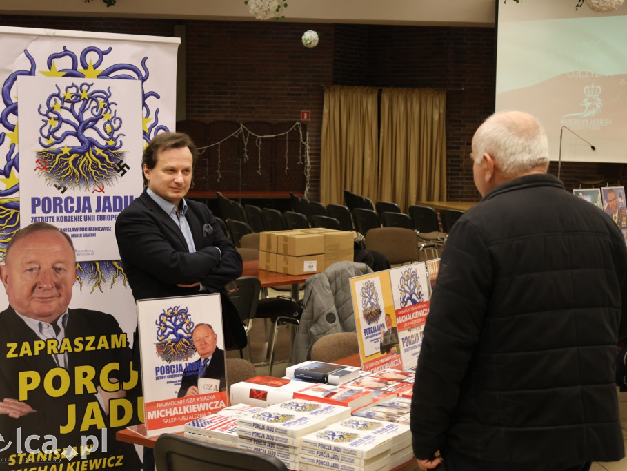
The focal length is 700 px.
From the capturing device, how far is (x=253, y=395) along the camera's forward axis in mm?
2341

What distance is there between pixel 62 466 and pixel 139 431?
1018 millimetres

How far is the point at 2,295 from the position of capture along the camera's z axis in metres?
2.96

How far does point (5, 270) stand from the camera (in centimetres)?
296

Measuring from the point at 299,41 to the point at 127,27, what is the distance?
301 centimetres

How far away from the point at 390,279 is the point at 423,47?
35.9ft

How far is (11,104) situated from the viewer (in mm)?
2894

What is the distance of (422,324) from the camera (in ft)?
9.59

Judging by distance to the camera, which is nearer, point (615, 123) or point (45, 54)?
point (45, 54)

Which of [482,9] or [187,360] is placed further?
[482,9]

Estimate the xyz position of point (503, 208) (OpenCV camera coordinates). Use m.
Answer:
(0.45, -0.06, 1.67)

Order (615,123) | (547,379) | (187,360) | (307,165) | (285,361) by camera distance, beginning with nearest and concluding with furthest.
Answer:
(547,379) → (187,360) → (285,361) → (615,123) → (307,165)

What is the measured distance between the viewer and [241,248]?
6.01 m

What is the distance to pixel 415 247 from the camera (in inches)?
278

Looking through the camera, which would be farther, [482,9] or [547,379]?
[482,9]

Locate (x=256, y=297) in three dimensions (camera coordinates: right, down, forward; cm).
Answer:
(-37, 41, 461)

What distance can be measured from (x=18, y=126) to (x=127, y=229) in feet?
2.18

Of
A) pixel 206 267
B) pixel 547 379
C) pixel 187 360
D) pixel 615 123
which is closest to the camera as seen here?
pixel 547 379

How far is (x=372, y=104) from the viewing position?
40.8ft

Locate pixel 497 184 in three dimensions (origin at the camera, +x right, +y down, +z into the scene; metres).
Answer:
(0.47, -0.13, 1.78)

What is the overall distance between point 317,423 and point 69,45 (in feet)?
6.45

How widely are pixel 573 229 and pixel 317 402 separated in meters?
0.97

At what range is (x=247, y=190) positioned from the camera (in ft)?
40.1
